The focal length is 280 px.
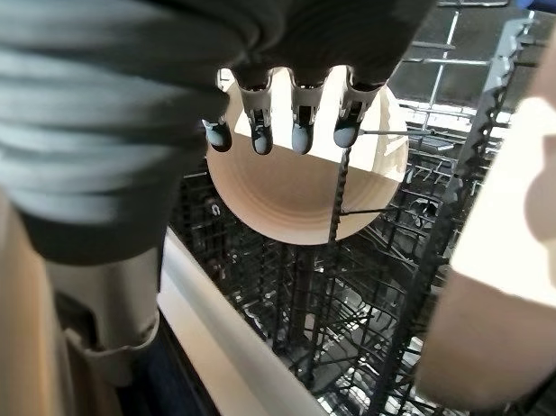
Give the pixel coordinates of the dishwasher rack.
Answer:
(367, 289)

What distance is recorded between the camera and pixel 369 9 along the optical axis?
6.4cm

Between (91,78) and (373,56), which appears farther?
(373,56)

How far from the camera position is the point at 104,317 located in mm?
64

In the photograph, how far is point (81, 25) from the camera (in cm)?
3.8

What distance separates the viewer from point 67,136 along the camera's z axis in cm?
4.9

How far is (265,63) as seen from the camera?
0.270 ft

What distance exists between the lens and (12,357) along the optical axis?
7.2 centimetres

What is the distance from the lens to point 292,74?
120mm

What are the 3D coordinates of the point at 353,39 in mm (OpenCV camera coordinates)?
(18, -41, 73)

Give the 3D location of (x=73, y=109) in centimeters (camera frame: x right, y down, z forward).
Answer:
(-3.4, -1.7, 4.7)

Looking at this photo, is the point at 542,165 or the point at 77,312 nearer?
the point at 77,312

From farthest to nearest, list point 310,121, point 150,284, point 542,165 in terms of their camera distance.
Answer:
point 310,121, point 542,165, point 150,284

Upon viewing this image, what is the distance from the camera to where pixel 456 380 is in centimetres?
13.0

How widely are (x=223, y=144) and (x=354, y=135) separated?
0.263 ft

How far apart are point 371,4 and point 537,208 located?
0.284 ft

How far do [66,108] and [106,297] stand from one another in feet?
0.133

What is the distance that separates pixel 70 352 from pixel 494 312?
0.147 meters
